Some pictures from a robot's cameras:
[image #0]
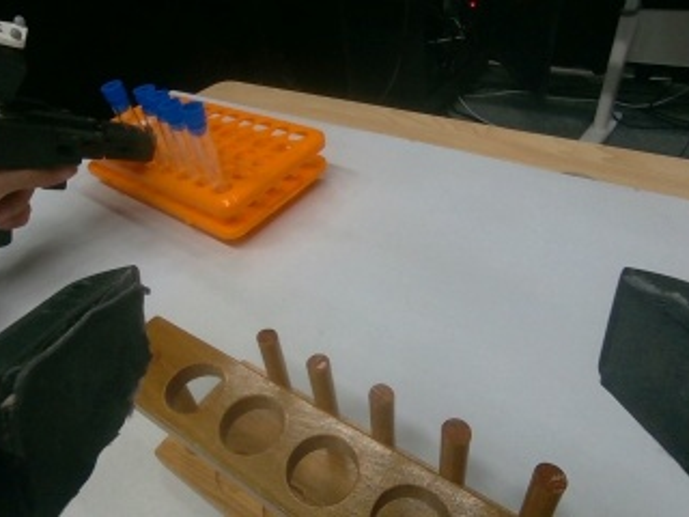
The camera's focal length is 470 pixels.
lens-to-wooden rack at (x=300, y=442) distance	15 cm
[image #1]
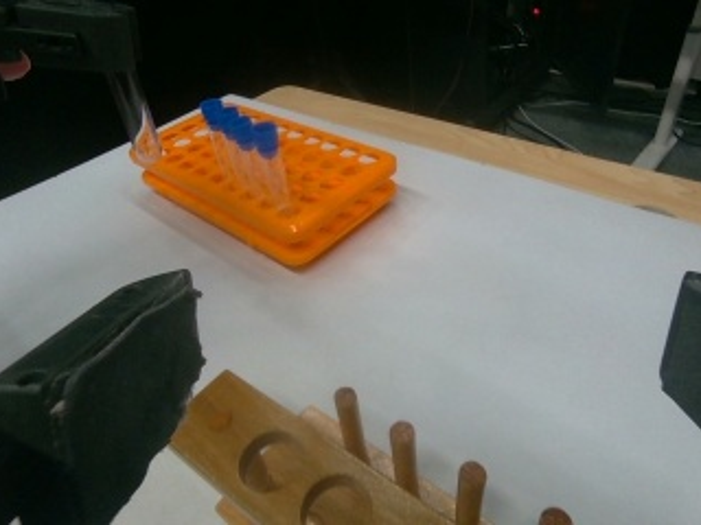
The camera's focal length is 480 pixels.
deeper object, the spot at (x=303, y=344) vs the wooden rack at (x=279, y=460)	The spot at (x=303, y=344)
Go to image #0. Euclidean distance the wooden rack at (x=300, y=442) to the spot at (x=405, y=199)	28 cm
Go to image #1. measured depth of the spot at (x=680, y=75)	135 cm
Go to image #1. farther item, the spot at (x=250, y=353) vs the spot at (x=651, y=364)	The spot at (x=250, y=353)
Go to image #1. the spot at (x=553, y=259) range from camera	34 cm
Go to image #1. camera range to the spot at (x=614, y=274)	32 cm
